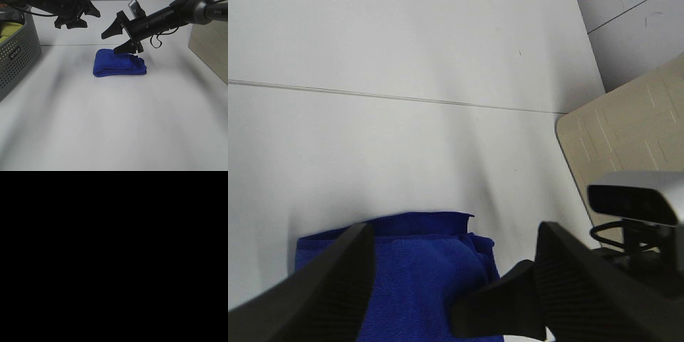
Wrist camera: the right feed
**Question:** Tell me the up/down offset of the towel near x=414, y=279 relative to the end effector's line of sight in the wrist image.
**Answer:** 0.10 metres down

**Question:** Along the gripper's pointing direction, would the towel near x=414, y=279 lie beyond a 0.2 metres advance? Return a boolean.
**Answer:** False

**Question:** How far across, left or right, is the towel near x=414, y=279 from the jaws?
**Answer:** 0.03 metres to the left

